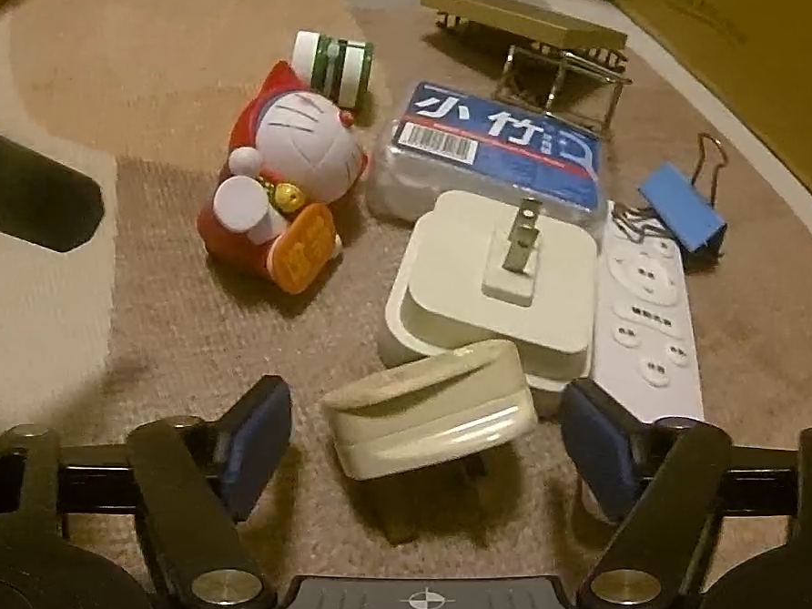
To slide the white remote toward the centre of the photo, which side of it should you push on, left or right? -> Right.
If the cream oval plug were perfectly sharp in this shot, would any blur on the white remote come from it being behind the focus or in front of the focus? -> Behind the focus.
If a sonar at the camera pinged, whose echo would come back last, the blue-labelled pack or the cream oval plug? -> The blue-labelled pack.
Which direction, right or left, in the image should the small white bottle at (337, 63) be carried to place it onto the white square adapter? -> Right.
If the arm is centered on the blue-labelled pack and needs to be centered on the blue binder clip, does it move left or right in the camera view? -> Right.
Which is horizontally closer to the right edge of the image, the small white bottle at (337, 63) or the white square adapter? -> The white square adapter.
